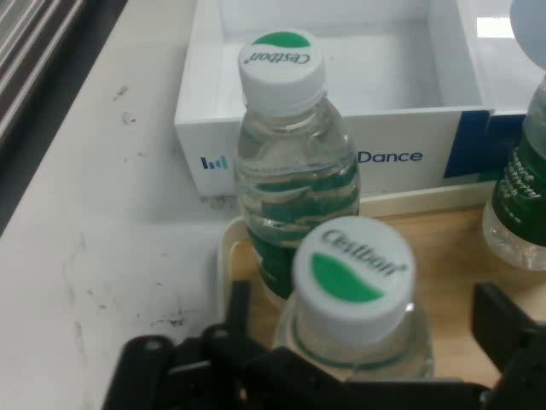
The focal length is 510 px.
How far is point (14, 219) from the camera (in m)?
0.405
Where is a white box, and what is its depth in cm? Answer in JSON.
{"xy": [421, 73], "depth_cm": 44.4}
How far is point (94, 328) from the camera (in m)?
0.344
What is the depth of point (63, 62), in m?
0.769
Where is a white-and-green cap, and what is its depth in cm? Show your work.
Location: (353, 262)
Edge pixels: (354, 217), (354, 344)
Size in the image = 344 − 217 = 127 px
Actual size ≈ 4.0 cm
Distance from the camera = focal length × actual size / size in the image = 510 × 4.0 / 127 = 16.1 cm
